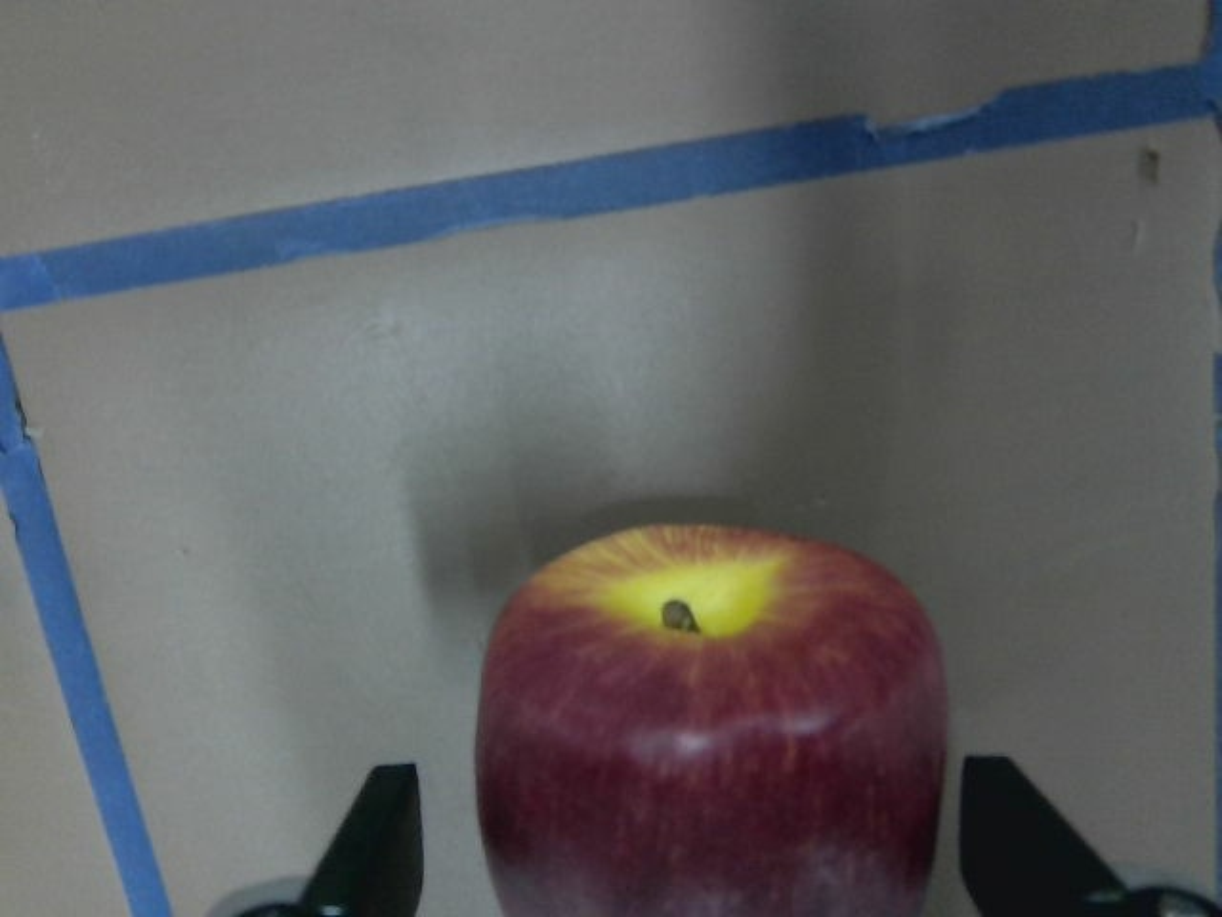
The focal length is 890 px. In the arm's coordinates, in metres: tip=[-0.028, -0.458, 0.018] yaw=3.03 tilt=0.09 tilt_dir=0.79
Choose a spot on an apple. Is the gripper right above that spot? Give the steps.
Apple: at (711, 730)
Spot straight below the gripper: (683, 711)
Offset right in the picture ≈ 0.004 m
Offset up in the picture ≈ 0.032 m (measured in the arm's xy plane; from this camera angle, the point appears below the landing spot)
Picture right, in the arm's axes = (cos(yaw), sin(yaw)) = (cos(3.03), sin(3.03)) = (-0.994, 0.111)
Picture up, in the arm's axes = (-sin(yaw), cos(yaw)) = (-0.111, -0.994)
Move = offset right * picture right + offset up * picture up = 0.004 * (-0.994, 0.111) + 0.032 * (-0.111, -0.994) = (-0.008, -0.031) m
Goal = tip + move = (-0.028, -0.458) + (-0.008, -0.031) = (-0.036, -0.489) m
Distance to move = sqrt((-0.008)^2 + (-0.031)^2) = 0.032 m
Lined up (within 0.02 m)? 0.032 >= 0.02, so no
